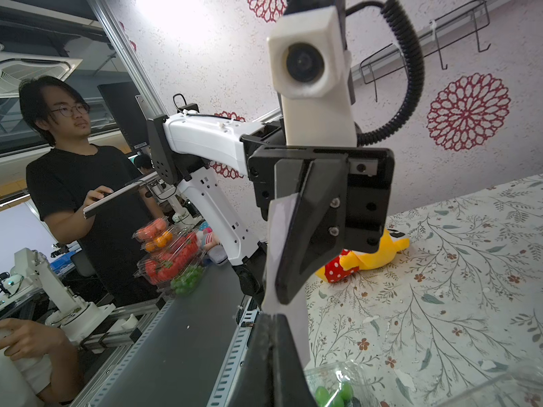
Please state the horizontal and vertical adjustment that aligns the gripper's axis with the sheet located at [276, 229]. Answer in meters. 0.001 metres to the right, then 0.025 metres up
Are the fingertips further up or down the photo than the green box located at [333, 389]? up
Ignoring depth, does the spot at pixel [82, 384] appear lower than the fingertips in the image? yes
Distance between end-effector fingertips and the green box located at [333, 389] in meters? about 0.275 metres
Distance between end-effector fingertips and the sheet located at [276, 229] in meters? about 0.041 metres
